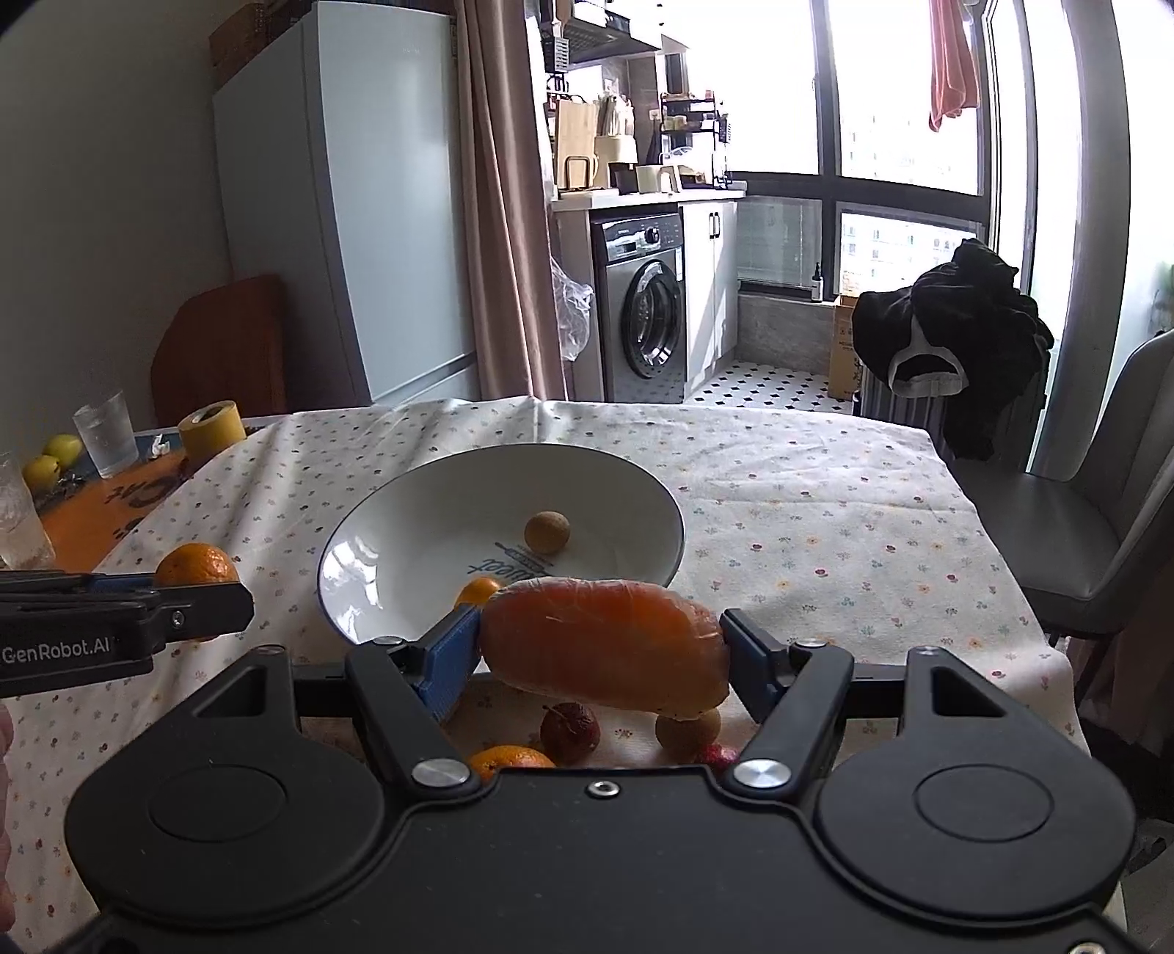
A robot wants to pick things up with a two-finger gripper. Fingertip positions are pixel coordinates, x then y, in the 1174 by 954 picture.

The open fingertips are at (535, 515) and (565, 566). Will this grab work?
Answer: Yes

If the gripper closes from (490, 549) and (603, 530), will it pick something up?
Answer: Yes

